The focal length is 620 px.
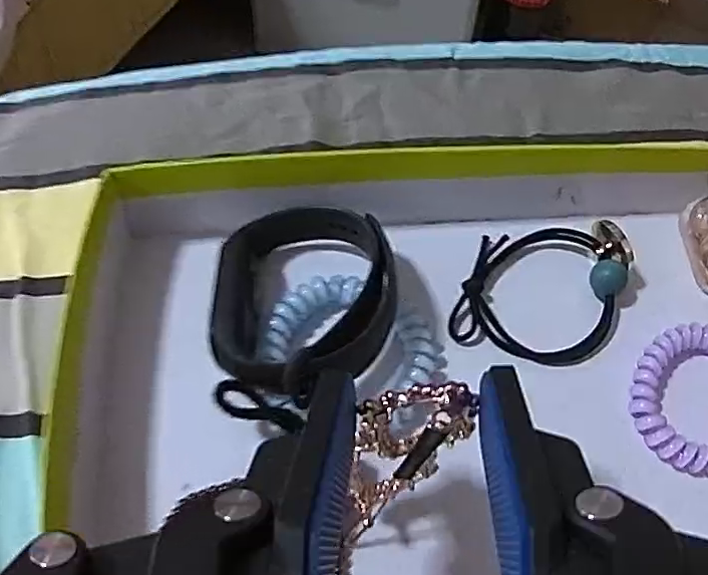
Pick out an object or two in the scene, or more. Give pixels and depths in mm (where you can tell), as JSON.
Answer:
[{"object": "black bead tie", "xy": [545, 298]}, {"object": "gold chain bracelet", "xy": [412, 420]}, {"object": "green-rimmed white tray", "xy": [78, 339], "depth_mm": 161}, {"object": "blue coil tie", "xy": [322, 309]}, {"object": "purple coil tie", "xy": [700, 398]}]

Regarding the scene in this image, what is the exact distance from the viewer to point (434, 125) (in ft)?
0.81

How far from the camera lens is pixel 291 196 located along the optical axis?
0.20m

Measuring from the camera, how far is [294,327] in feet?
0.61

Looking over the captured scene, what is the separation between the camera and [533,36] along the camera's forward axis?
1009 mm

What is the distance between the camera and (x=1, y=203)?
21.8 cm

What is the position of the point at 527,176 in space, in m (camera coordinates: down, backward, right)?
(-0.038, -0.204, 0.060)

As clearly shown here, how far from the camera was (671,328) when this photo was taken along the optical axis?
0.618ft

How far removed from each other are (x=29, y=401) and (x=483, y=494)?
5.52 inches

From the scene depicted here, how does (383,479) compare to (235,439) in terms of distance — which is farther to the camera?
(235,439)

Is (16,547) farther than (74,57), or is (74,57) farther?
(74,57)

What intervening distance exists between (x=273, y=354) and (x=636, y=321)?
0.395 feet

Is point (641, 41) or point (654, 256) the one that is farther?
point (641, 41)

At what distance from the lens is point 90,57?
648 millimetres

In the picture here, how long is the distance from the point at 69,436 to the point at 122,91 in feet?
0.55

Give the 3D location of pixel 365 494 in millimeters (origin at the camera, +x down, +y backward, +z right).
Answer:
(46, -133, 2)

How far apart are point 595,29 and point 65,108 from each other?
3.558ft

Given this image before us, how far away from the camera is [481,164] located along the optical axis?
0.20 meters
